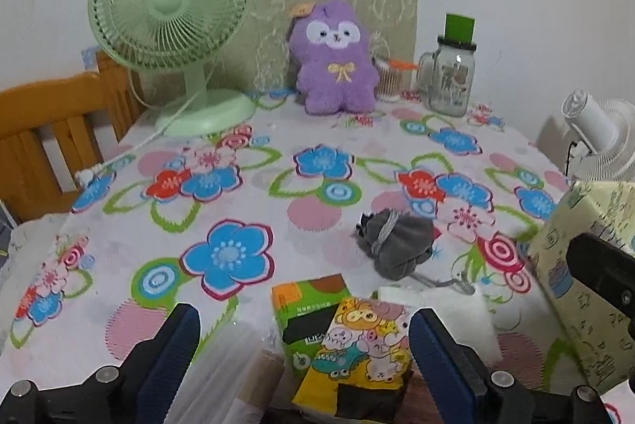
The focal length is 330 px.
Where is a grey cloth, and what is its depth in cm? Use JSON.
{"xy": [407, 247], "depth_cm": 25.0}
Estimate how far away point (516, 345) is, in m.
0.203
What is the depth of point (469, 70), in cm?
47.7
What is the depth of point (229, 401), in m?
0.187
